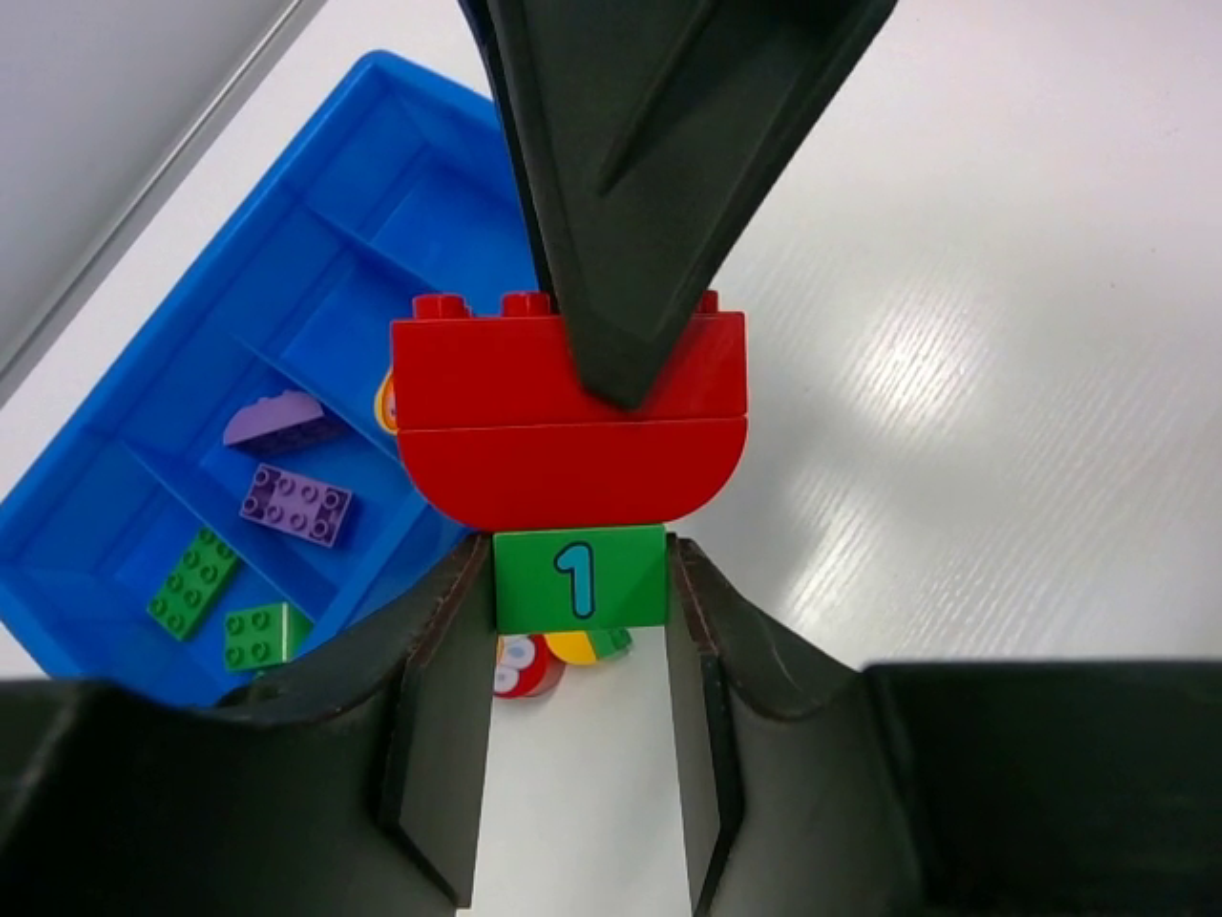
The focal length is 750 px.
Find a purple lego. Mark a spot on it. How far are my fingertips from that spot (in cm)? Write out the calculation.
Where the fingertips would meet: at (584, 553), depth ~ 14.9 cm
Purple lego: at (287, 501), depth ~ 40.6 cm
Ahead = object depth - fingertip depth = 40.6 - 14.9 = 25.7 cm
Right of the fingertips ~ -17.4 cm
Down from the fingertips ~ 0.4 cm
Distance = sqrt(ahead**2 + right**2 + down**2) = sqrt(25.7**2 + (-17.4)**2 + 0.4**2) = 31.0 cm
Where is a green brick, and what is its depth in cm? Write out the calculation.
Location: (566, 577)
Edge pixels: (578, 530), (584, 630)
Apparent span = sqrt((584 - 578)**2 + (630 - 530)**2) = 100 px
Physical span ~ 1.8 cm
Depth = focal length * physical span / apparent span = 750 * 1.8 / 100 = 13.5 cm
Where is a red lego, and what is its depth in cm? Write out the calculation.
Location: (506, 444)
Edge pixels: (397, 415), (745, 407)
Apparent span = sqrt((745 - 397)**2 + (415 - 407)**2) = 348 px
Physical span ~ 5.9 cm
Depth = focal length * physical span / apparent span = 750 * 5.9 / 348 = 12.7 cm
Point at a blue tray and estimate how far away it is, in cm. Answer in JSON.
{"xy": [388, 205], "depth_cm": 46.6}
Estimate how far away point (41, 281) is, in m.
0.541
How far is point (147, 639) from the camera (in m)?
0.394
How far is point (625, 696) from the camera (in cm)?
36.2
